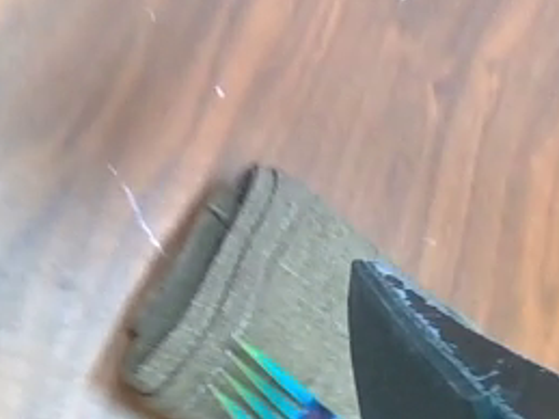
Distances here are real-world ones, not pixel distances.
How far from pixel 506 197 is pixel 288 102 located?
10.4 centimetres

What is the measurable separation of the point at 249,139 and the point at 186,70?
3.4 centimetres

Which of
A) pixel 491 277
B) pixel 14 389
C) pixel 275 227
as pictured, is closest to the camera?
pixel 14 389

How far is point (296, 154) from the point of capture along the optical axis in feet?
1.030

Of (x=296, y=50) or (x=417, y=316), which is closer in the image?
(x=417, y=316)

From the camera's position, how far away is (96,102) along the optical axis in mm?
281

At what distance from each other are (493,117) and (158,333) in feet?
0.616

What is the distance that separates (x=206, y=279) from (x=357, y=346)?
108mm

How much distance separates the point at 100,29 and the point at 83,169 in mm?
53

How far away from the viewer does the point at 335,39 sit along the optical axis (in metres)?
0.336

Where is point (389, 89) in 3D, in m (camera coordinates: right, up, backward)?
(0.044, 0.049, -0.343)

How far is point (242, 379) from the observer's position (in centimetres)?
25.2

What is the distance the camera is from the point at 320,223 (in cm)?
28.1

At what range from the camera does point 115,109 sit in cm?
28.4

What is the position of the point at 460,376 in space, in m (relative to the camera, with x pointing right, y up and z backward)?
(0.020, -0.018, -0.097)

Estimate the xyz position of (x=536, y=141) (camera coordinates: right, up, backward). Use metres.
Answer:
(0.111, 0.030, -0.374)

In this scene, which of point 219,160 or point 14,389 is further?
point 219,160

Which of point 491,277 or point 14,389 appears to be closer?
point 14,389

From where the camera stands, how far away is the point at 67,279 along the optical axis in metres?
0.262

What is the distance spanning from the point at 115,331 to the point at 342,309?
7.3 centimetres

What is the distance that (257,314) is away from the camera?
0.846 feet

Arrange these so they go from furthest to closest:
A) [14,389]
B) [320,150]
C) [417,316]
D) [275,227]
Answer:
[320,150] → [275,227] → [14,389] → [417,316]

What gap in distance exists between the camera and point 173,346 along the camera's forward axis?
244 mm
